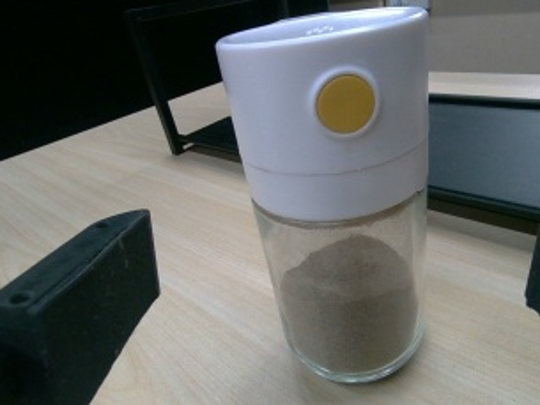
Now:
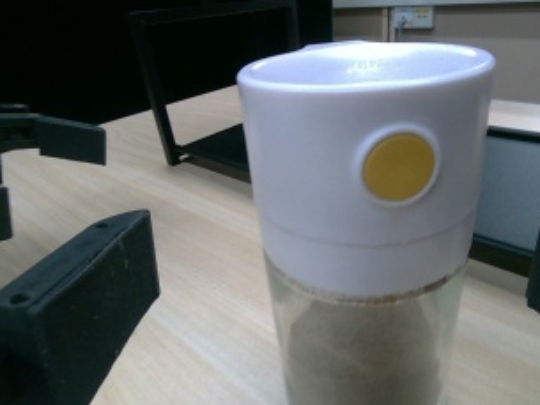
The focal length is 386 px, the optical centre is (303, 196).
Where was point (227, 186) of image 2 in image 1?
[229, 169]
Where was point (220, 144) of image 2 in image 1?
[220, 131]
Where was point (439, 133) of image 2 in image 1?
[377, 73]
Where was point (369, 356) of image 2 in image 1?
[344, 278]
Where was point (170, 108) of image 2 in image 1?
[172, 103]
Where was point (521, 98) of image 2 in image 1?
[522, 73]
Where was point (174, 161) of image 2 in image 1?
[178, 151]
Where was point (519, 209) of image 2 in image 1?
[502, 169]
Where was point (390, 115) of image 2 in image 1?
[333, 60]
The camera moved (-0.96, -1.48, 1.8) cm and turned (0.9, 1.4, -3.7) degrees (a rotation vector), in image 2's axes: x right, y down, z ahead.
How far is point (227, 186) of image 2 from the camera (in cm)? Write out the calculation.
Same point in image 1: (229, 169)
Lens distortion: small
With the camera's turn undone = (229, 169) rotated by (-0.9, -1.4, 3.7) degrees = (221, 170)
Parallax in y = 170 - 186 = -16 px
Pixels from centre = 170 - 196 = -26 px
Depth = (focal length * move down - pixels from centre * move ahead) / parallax = (386 * (-1.48) - (-26) * 1.8) / (-16) = (-571.28 - (-46.8)) / (-16) = -524.48 / (-16) = 32.8 cm
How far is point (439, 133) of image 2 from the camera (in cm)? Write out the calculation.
Same point in image 1: (377, 73)
Lens distortion: small
With the camera's turn undone = (377, 73) rotated by (-0.9, -1.4, 3.7) degrees = (374, 85)
Parallax in x = 374 - 439 = -65 px
Pixels from centre = 374 - 303 = 71 px
Depth = (focal length * move right - pixels from centre * move ahead) / parallax = (386 * (-0.96) - 71 * 1.8) / (-65) = (-370.56 - 127.8) / (-65) = -498.36 / (-65) = 7.7 cm
